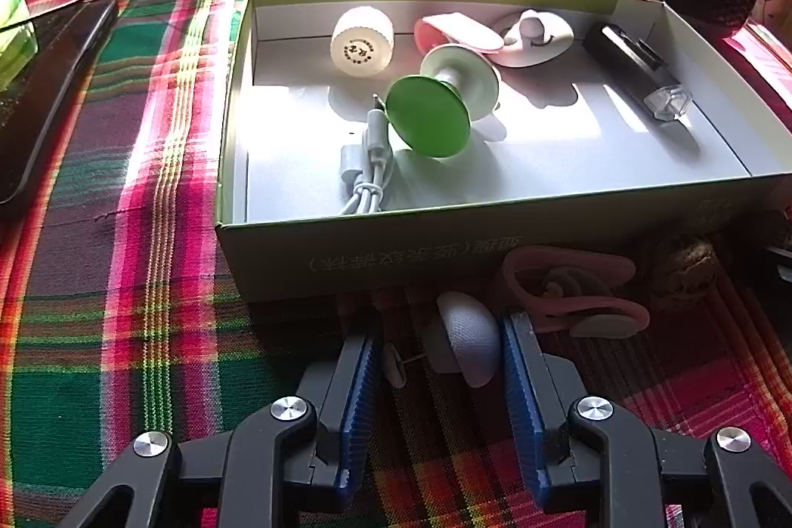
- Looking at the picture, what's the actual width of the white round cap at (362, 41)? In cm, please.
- 2.7 cm
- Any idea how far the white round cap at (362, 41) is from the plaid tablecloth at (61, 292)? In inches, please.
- 6.0 in
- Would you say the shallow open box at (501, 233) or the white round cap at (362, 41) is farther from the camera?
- the white round cap
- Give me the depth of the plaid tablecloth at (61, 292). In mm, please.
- 115 mm
